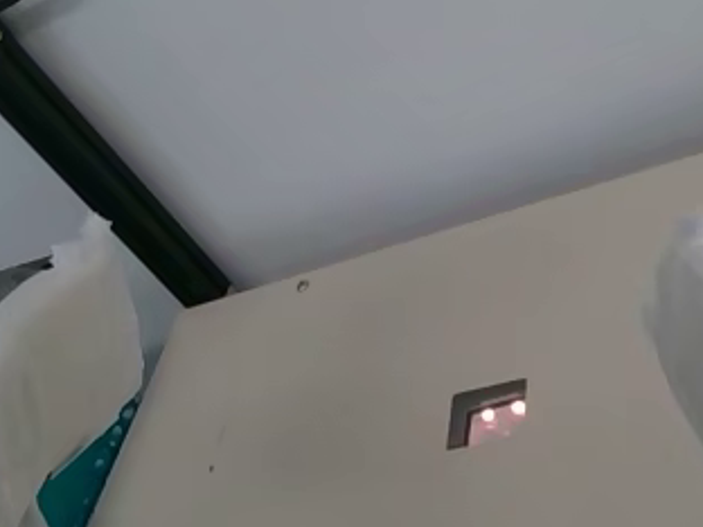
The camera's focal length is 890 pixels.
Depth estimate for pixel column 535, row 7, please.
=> 71.6cm.
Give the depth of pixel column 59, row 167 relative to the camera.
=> About 88.2cm from the camera.
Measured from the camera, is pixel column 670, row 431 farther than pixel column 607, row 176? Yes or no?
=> No.
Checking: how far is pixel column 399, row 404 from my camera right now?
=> Maybe 70.9cm.
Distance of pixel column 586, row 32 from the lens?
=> It's 72.0cm away.
